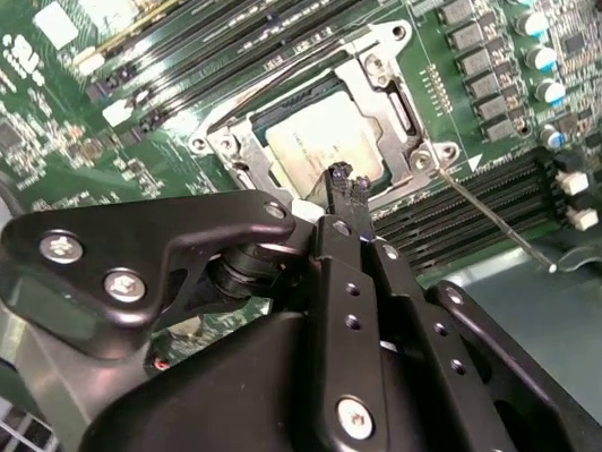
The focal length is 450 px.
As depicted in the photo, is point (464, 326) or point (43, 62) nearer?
point (464, 326)

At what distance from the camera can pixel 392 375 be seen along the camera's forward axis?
0.09 meters

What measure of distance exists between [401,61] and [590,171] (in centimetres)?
10.2

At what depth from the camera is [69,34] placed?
17.4 centimetres

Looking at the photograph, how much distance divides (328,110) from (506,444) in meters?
0.14

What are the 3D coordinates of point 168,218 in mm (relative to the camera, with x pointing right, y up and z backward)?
(-27, 2, -93)

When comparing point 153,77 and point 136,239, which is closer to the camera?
point 136,239

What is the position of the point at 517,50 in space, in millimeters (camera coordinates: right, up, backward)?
(85, 69, -173)

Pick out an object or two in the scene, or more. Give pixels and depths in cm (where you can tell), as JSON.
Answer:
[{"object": "cpu cover", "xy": [390, 92], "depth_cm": 18.1}, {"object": "thin locking lever", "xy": [506, 229]}]

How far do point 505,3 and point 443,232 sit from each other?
100 millimetres

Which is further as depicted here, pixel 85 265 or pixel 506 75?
pixel 506 75

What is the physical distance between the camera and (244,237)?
0.345 feet

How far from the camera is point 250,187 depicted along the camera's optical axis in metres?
0.20

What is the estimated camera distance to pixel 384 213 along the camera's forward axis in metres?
0.21

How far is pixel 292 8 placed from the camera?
0.541ft

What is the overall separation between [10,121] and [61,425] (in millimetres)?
172

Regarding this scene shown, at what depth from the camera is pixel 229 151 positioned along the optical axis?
0.19 meters

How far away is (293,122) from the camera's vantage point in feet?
0.60
